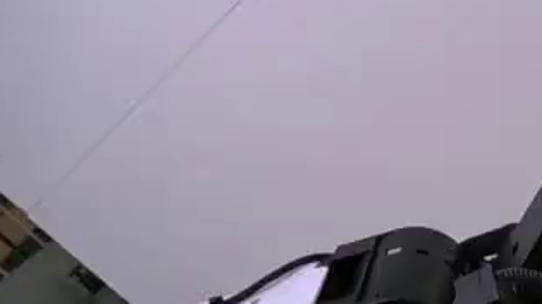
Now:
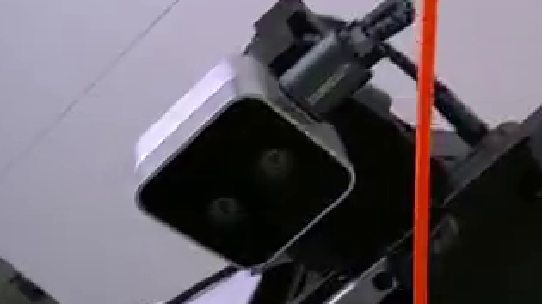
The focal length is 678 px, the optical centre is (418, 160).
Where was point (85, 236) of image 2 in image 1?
[145, 231]
